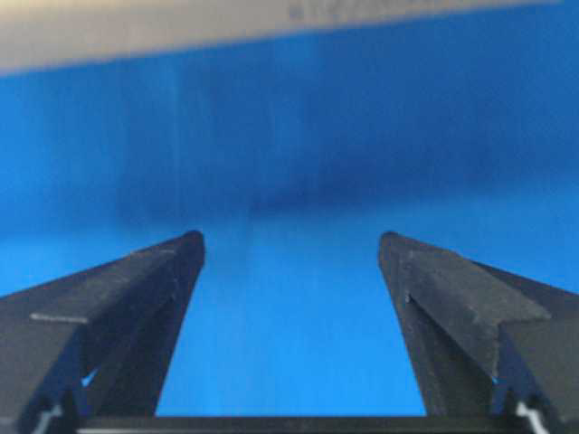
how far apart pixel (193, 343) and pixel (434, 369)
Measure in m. 0.097 meters
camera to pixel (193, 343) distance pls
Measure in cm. 19.5 centimeters
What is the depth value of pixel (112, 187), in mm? 186 millimeters
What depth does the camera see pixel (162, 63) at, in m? 0.179 meters
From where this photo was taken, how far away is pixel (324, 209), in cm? 18.8 centimeters
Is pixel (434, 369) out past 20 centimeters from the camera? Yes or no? No
